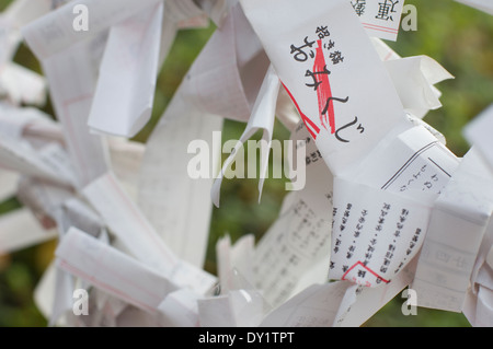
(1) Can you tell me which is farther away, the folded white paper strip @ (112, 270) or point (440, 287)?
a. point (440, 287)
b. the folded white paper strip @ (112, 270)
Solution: b
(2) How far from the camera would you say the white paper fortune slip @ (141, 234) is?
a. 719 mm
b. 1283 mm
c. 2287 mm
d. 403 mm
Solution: d
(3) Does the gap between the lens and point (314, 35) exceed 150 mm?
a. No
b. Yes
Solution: b
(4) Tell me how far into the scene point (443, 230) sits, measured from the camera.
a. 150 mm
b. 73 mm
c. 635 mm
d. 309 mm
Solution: d
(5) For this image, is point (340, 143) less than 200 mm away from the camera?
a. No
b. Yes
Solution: a
